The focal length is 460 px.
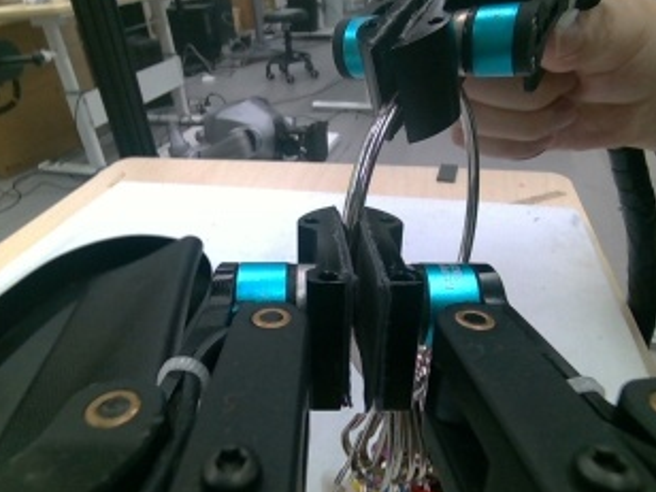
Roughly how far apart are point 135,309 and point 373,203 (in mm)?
267

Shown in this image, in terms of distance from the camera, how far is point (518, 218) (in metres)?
0.430

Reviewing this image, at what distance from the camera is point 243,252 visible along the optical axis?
404mm

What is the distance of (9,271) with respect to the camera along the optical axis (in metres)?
0.402

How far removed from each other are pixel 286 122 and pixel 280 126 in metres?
0.066

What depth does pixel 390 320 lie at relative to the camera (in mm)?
83

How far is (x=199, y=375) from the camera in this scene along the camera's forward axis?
6.7 cm

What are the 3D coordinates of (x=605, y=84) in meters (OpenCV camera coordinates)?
(0.110, -0.065, 0.188)

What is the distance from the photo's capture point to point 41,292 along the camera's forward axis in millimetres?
347

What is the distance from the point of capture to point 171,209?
478 mm

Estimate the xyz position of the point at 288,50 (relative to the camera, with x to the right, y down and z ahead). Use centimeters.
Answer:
(-30.4, -149.6, 348.3)

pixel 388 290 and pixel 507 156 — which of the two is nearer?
pixel 388 290

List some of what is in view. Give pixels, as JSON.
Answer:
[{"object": "wire ring", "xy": [367, 165]}]

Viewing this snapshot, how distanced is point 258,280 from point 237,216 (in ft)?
1.244

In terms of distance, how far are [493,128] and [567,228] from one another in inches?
10.22

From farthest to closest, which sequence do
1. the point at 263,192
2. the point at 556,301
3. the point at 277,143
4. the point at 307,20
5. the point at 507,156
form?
the point at 307,20 → the point at 277,143 → the point at 263,192 → the point at 556,301 → the point at 507,156

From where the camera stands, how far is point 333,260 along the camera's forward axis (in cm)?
9.1

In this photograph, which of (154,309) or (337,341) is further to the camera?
(154,309)
